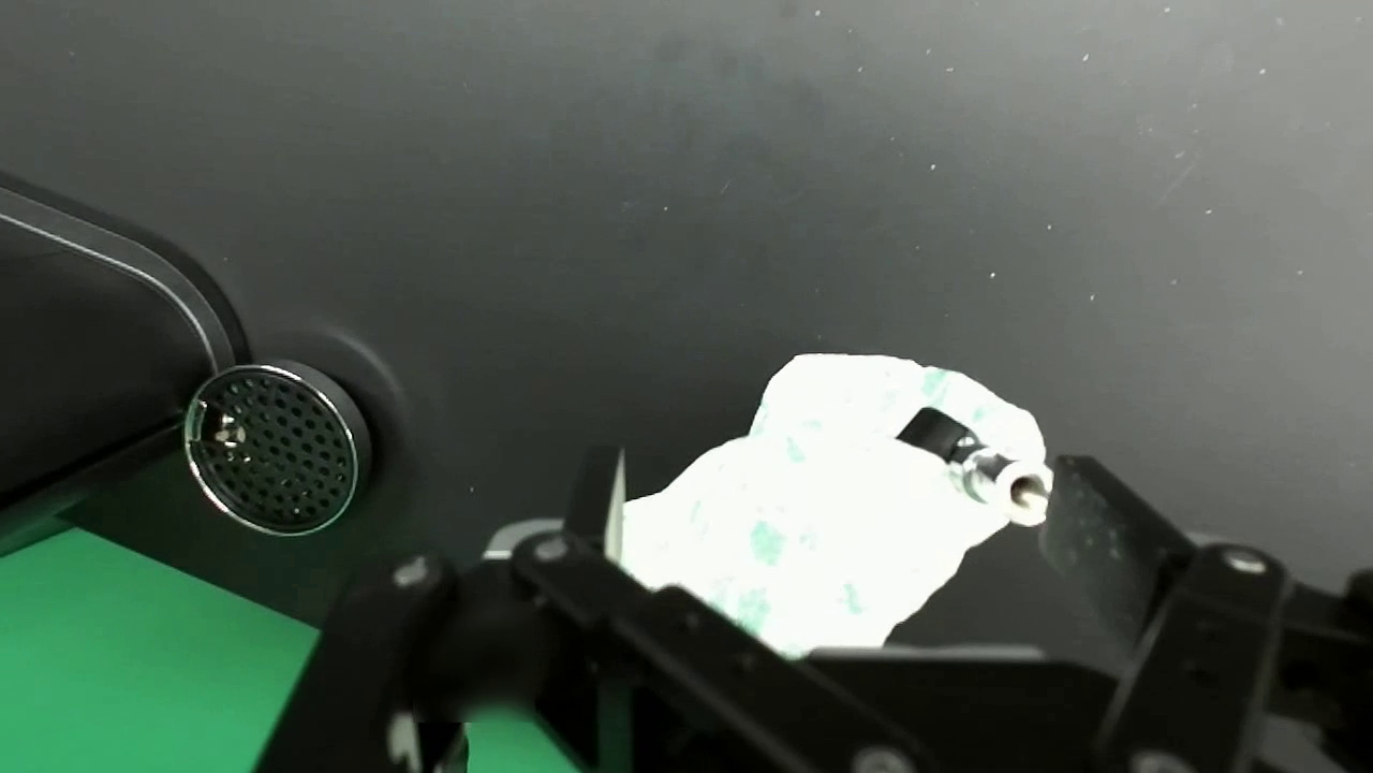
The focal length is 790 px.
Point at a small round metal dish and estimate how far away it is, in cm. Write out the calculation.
Position in the image: (278, 448)
Opposite edges: (190, 402), (361, 488)
Apparent span = sqrt((361 - 190)^2 + (488 - 402)^2) = 191 px
Physical span ≈ 9.3 cm
Depth = focal length * physical span / apparent span = 790 * 9.3 / 191 = 38.5 cm
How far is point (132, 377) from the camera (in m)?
0.36
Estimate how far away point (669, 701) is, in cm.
8.6
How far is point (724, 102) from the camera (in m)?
0.35
